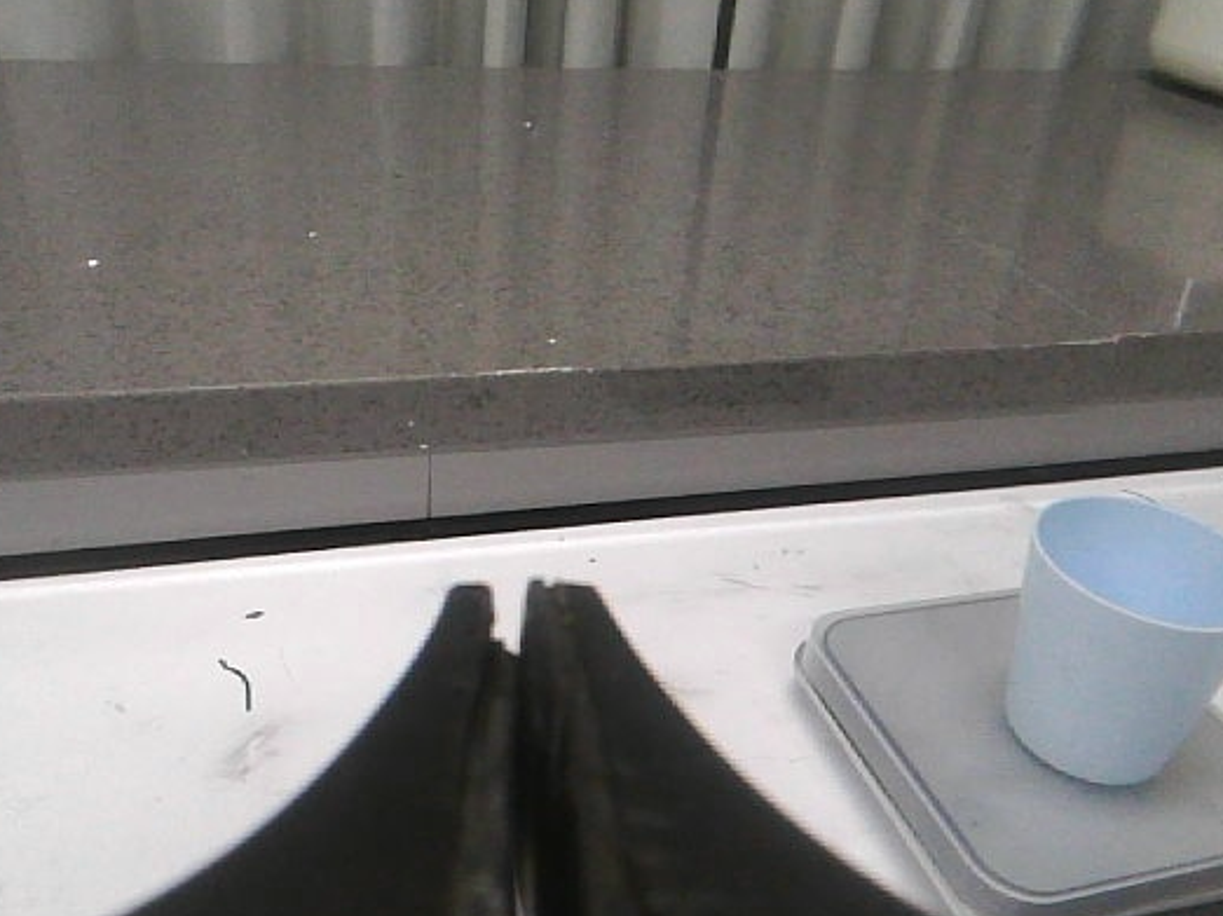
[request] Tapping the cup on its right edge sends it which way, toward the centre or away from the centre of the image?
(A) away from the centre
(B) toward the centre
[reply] B
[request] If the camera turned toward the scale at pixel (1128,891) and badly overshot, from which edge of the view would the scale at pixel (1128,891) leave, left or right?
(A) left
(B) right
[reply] A
